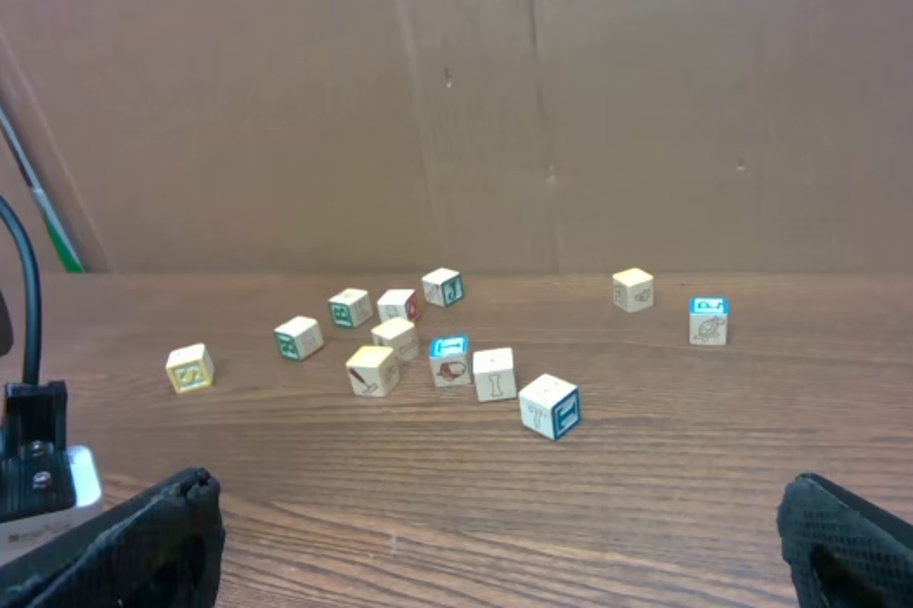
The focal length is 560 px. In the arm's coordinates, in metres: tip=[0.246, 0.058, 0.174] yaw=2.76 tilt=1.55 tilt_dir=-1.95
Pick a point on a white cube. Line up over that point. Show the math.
White cube: at (492, 362)
Going straight down, the gripper lands: below the image
Offset right in the image ≈ -0.036 m
Offset up in the image ≈ 0.300 m
Image right, in the arm's axes = (cos(yaw), sin(yaw)) = (cos(2.76), sin(2.76)) = (-0.928, 0.372)
Image up, in the arm's axes = (-sin(yaw), cos(yaw)) = (-0.372, -0.928)
Move = offset right × image right + offset up × image up = -0.036 × (-0.928, 0.372) + 0.300 × (-0.372, -0.928) = (-0.078, -0.292) m
New position = tip + move = (0.246, 0.058) + (-0.078, -0.292) = (0.168, -0.234) m
Distance to move = √((-0.078)² + (-0.292)²) = 0.302 m
Already lined up (within 0.02 m)? 0.302 ≥ 0.02, so no
